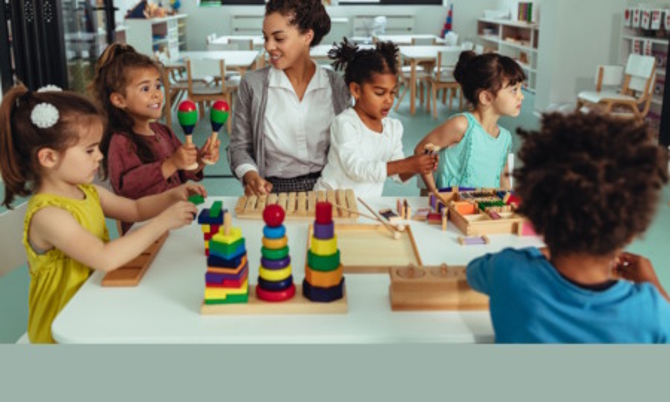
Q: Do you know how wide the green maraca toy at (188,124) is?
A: About 0.06 m
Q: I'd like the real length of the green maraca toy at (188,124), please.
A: About 0.21 m
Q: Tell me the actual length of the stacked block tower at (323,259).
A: About 0.24 m
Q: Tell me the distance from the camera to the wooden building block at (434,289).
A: About 2.51 m
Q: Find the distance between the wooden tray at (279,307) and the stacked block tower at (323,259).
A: About 0.16 m
